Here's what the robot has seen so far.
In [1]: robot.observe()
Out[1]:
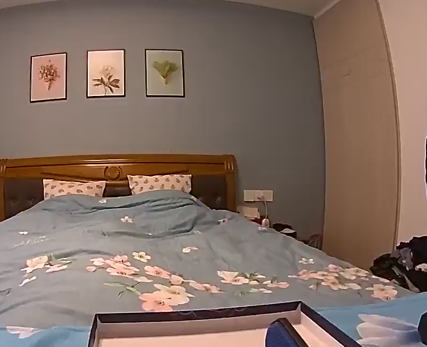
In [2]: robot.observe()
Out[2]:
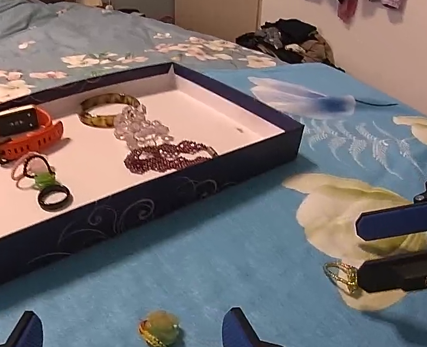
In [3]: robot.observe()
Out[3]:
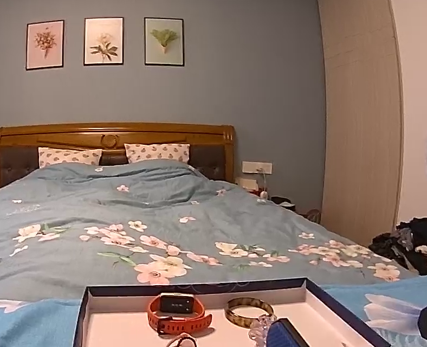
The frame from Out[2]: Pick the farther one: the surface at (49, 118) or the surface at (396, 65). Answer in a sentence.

It's the surface at (396, 65).

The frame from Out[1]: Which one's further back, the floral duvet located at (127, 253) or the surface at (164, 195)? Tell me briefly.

Probably the surface at (164, 195).

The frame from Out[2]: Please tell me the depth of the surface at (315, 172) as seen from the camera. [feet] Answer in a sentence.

The camera is 0.9 feet from the surface at (315, 172).

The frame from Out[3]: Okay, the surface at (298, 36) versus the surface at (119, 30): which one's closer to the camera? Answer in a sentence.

Pretty sure it's the surface at (119, 30).

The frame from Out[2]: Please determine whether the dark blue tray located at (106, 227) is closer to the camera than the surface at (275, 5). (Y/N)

Y.

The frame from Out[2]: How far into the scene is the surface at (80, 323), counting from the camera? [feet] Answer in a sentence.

Its depth is about 0.4 feet.

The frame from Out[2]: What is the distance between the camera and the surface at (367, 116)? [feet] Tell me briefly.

1.3 feet or so.

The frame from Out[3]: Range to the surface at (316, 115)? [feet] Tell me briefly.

Around 9.1 feet.

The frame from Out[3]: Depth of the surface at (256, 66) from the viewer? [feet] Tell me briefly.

Depth: 8.5 feet.

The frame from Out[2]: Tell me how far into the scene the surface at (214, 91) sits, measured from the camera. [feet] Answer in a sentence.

The surface at (214, 91) sits about 1.1 feet away.

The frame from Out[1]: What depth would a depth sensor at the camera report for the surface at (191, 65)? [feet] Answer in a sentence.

I'd say 8.4 feet.

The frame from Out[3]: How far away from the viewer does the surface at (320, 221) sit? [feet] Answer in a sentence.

The camera is 9.3 feet from the surface at (320, 221).

